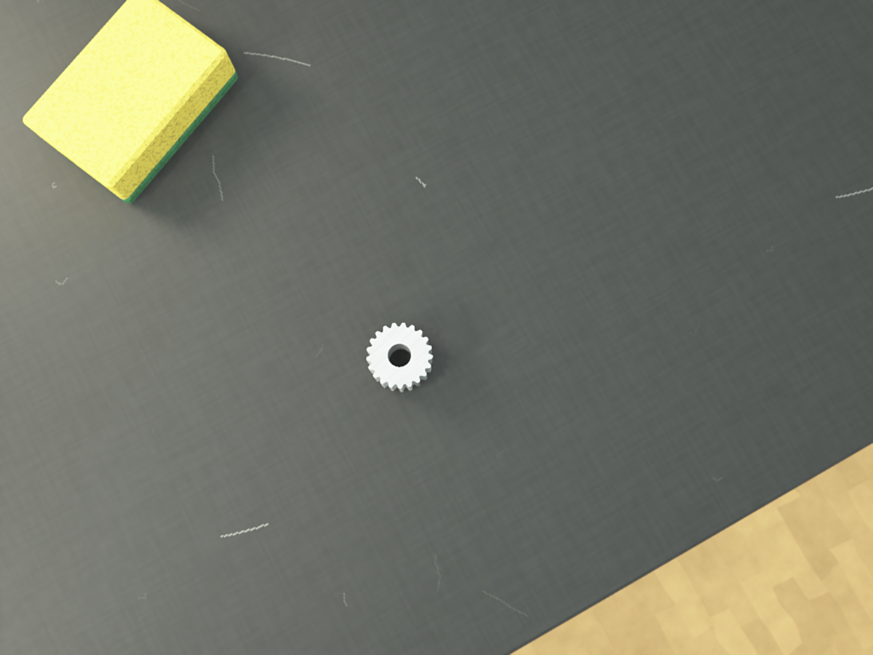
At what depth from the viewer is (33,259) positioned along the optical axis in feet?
1.36

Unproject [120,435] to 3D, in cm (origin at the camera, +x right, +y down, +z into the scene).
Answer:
(-15.3, 5.2, 40.0)

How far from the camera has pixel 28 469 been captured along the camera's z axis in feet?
1.30

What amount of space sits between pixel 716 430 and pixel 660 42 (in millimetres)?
204

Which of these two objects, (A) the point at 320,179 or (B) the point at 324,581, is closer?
(B) the point at 324,581

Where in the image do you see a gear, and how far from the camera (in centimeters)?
(394, 343), 38.8 centimeters

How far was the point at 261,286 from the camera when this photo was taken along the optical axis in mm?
412

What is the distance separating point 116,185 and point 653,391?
278mm

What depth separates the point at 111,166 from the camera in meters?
0.39

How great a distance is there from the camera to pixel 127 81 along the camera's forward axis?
399mm

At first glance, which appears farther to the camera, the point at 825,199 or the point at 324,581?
the point at 825,199

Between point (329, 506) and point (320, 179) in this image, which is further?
point (320, 179)

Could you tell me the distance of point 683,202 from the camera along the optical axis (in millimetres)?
420

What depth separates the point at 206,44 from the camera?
0.40m

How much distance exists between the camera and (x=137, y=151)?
394mm

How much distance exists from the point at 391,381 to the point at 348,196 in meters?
0.10

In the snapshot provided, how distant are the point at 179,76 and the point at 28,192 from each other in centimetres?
10.1

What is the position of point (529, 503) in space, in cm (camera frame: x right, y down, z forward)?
(4.5, 8.4, 39.6)
